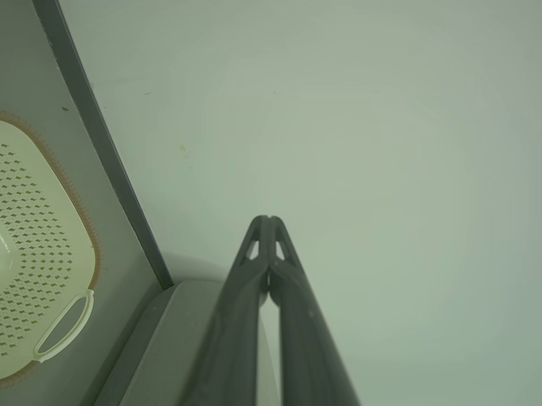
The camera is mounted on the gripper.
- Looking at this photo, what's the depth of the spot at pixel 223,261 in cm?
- 54.2 centimeters.
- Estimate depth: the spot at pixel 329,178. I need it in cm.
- 41.8 centimeters.
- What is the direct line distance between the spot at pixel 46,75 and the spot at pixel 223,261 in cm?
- 42.0 centimeters.
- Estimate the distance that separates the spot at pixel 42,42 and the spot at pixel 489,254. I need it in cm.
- 74.5 centimeters.
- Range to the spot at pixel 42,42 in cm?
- 39.4 centimeters.
